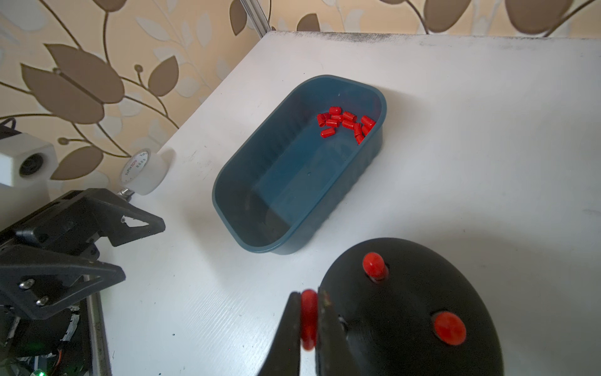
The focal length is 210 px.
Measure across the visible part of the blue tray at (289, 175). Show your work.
Real size ~ 25.2 cm
Edges: (236, 240), (363, 84)
Apparent size = sqrt((363 - 236)**2 + (240 - 84)**2) = 201 px
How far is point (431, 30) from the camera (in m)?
0.37
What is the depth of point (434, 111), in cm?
29.9
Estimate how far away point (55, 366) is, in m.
0.33
